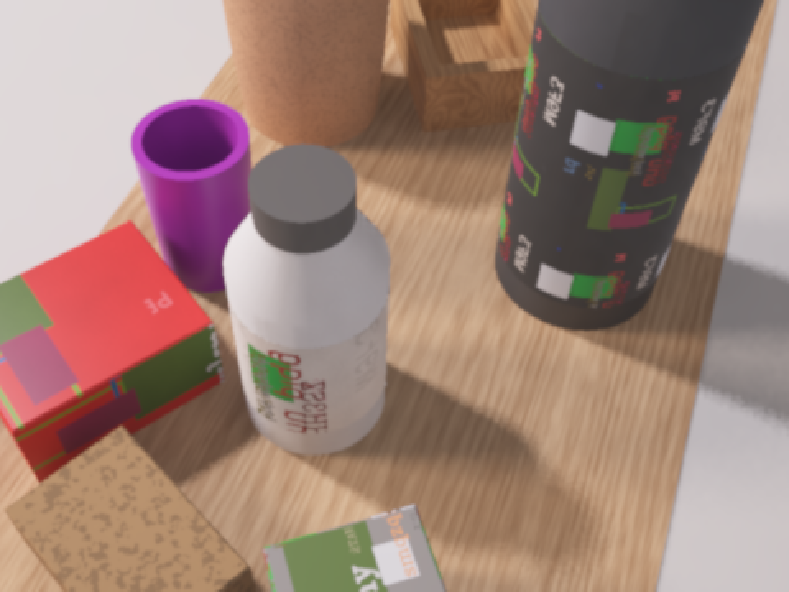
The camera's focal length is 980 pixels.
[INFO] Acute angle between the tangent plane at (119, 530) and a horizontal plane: 0°
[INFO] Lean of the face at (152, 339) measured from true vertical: 90°
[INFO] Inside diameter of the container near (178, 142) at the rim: 0.034 meters
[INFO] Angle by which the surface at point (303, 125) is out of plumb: 5°
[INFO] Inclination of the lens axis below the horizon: 52°
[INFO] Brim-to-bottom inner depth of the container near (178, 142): 0.060 meters
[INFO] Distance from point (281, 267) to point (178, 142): 0.113 meters
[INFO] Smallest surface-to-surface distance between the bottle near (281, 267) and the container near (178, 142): 0.032 meters
